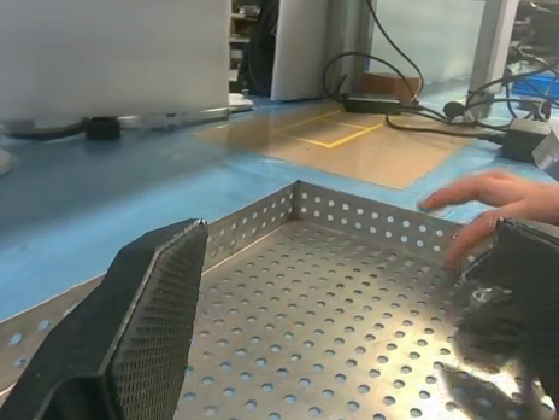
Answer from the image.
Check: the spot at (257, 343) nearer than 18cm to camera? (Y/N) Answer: N.
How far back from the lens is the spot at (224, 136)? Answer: Approximately 74.3cm.
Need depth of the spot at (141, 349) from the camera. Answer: 7.1cm or so.
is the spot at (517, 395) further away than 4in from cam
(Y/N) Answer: Y.
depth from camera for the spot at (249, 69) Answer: 102.9cm or so.
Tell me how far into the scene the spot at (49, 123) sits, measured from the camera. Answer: Roughly 66.9cm.
